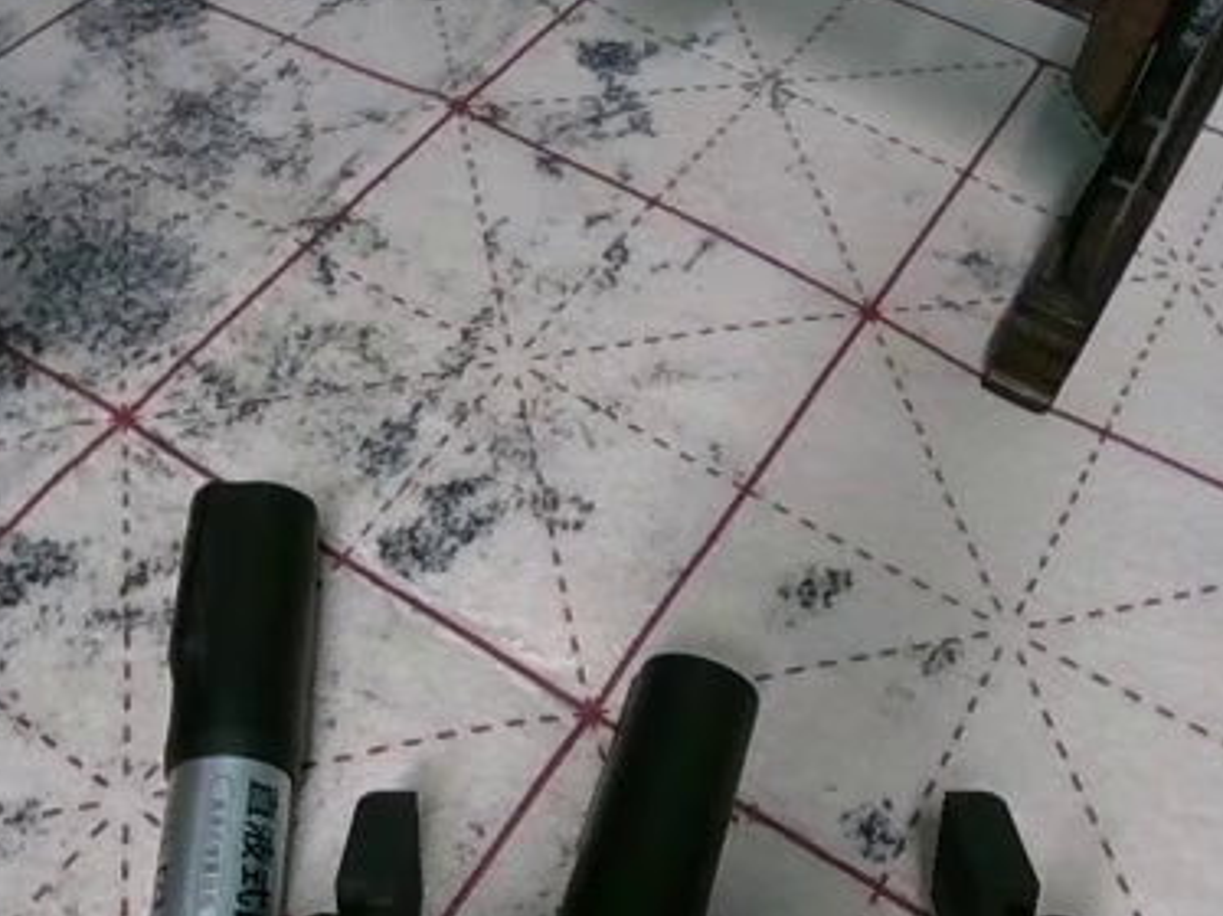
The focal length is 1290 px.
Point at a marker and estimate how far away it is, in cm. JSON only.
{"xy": [246, 580], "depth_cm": 19.0}
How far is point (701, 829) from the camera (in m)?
0.173
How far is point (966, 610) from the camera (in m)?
0.211
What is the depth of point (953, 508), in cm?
22.2
